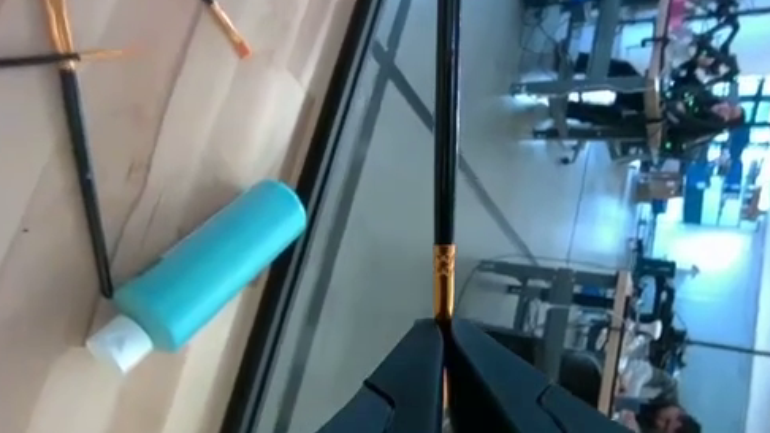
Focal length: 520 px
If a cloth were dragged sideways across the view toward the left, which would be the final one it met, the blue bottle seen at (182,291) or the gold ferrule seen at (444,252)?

the blue bottle

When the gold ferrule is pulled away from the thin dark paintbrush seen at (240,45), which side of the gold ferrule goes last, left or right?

left

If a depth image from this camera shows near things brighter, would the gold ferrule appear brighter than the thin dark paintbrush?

yes

